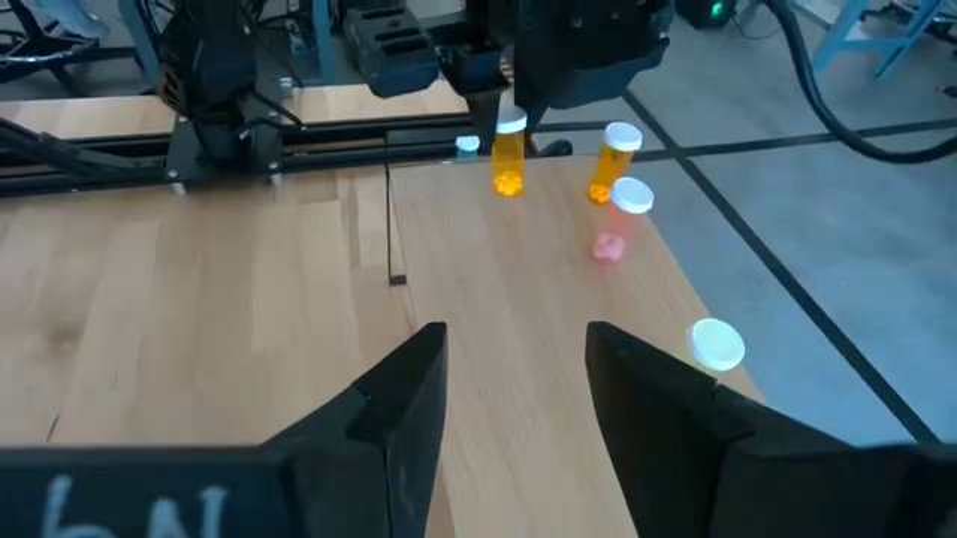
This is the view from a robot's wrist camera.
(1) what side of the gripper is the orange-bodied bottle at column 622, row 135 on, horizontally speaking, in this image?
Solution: right
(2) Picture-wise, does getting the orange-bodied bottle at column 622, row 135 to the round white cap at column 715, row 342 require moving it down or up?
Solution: down
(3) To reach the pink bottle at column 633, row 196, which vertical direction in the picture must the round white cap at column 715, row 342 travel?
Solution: up
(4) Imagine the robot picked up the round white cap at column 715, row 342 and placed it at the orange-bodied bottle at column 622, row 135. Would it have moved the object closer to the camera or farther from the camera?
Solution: farther
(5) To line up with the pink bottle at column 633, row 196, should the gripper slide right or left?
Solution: right
